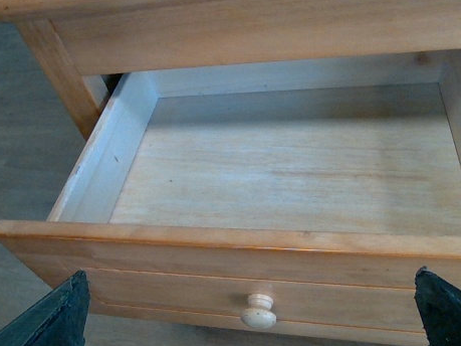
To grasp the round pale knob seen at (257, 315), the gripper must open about 0.8 inches.
